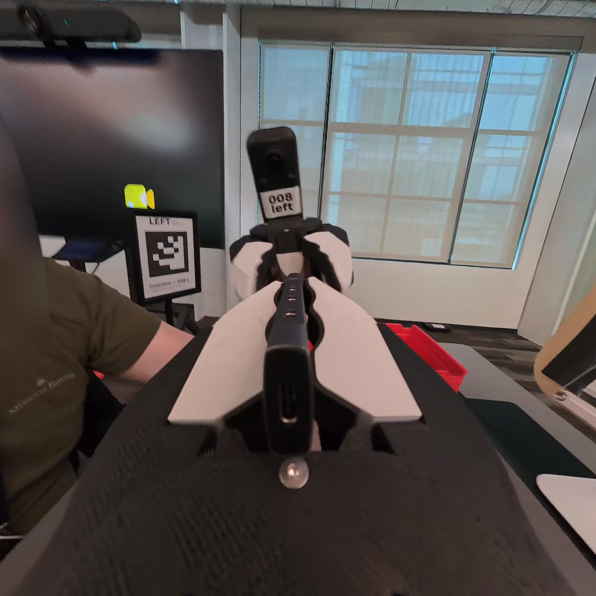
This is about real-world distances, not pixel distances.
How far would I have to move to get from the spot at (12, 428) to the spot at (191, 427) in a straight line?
386 mm.

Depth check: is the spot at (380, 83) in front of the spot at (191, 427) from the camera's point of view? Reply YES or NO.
NO.

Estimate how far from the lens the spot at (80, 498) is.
50 mm.

